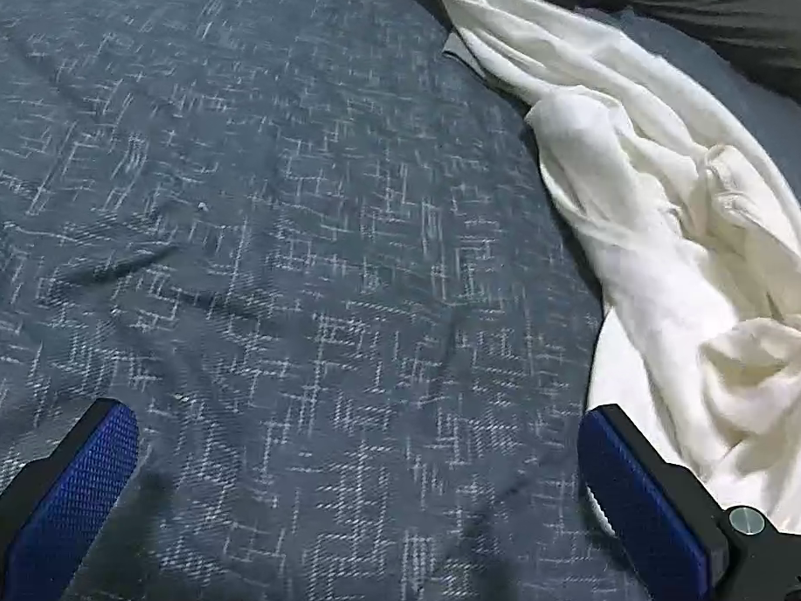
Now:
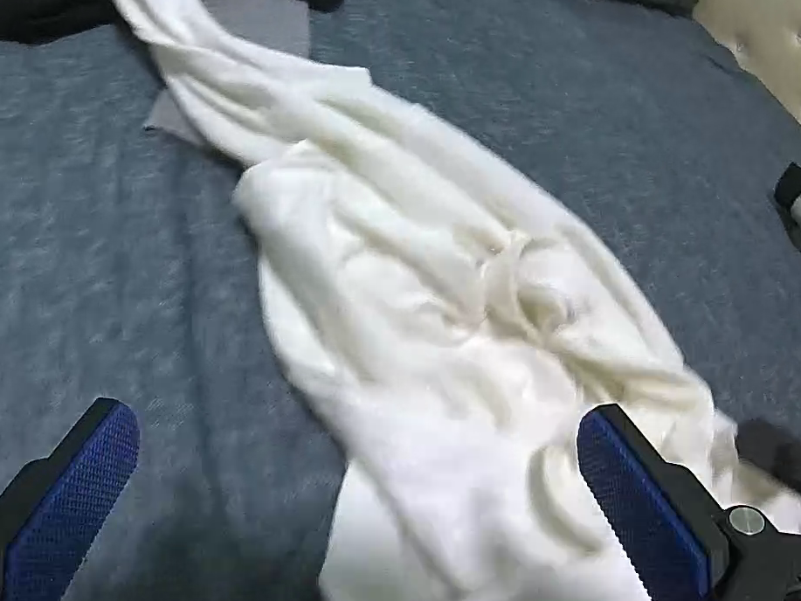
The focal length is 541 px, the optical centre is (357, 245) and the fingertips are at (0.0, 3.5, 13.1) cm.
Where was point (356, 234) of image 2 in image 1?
[625, 150]
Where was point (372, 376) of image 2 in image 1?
[644, 237]
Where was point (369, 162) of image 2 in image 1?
[630, 104]
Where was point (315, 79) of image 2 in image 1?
[594, 40]
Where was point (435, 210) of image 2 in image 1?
[675, 139]
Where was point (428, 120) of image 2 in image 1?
[674, 73]
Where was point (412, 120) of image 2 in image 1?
[664, 73]
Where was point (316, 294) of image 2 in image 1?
[598, 182]
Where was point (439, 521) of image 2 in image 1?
[684, 353]
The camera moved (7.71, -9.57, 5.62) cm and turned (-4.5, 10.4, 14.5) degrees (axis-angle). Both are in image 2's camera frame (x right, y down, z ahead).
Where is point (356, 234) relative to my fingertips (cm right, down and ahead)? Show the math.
In image 1: (625, 150)
Lens distortion: too large to triangulate
Depth by eye: about 22.1 cm
Right of the camera = (x - centre x) * depth / focal length = (356 - 357) * 22.1 / 541 = 0.0 cm
Down from the camera = (y - centre y) * depth / focal length = (234 - 245) * 22.1 / 541 = -0.4 cm
From the fingertips = (right, down, depth) - fingertips = (0.0, -0.4, 22.1) - (0.0, 3.5, 13.1) = (0.0, -3.9, 9.0) cm
Would the fingertips close on that exact spot? no
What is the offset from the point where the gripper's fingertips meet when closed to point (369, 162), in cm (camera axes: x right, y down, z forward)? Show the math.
In image 1: (630, 104)
Lens distortion: too large to triangulate
Depth by eye: about 22.7 cm
Right of the camera = (x - centre x) * depth / focal length = (369 - 357) * 22.7 / 541 = 0.5 cm
Down from the camera = (y - centre y) * depth / focal length = (162 - 245) * 22.7 / 541 = -3.5 cm
From the fingertips = (right, down, depth) - fingertips = (0.5, -3.5, 22.7) - (0.0, 3.5, 13.1) = (0.5, -7.0, 9.6) cm
Would the fingertips close on that exact spot? no
